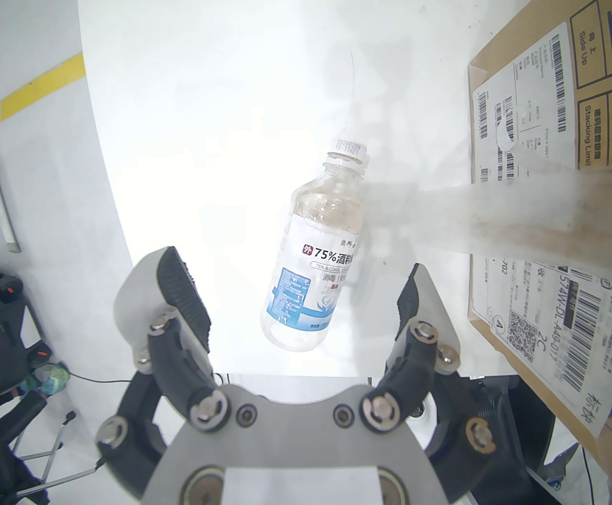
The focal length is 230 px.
From where this photo was taken, how far away is the spot at (147, 378) in millimetres? Number only. 79
Tell me how far into the scene the spot at (67, 393) sits, measured from the camera. I need it in millimetres. Number only. 1373
How much is the distance from the spot at (541, 358) to the spot at (220, 115) in millimetres? Number only. 311
Please tell me the depth of the spot at (220, 115) as seen from the camera. I need it in millimetres. Number only. 217
how far is it the spot at (147, 378) to the spot at (67, 393)
I need it in millimetres. Number only. 2144
